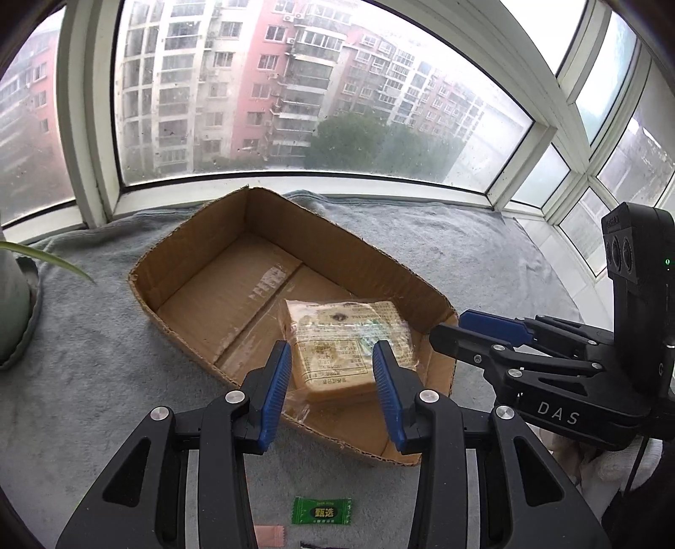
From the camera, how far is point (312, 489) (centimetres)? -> 15.5 cm, roughly.
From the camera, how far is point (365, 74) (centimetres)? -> 26.7 cm, roughly.
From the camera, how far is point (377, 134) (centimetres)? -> 36.4 cm, roughly.
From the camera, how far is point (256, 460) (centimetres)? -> 15.8 cm, roughly.
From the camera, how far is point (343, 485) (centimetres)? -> 16.3 cm, roughly.
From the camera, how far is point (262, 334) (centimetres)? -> 22.3 cm, roughly.
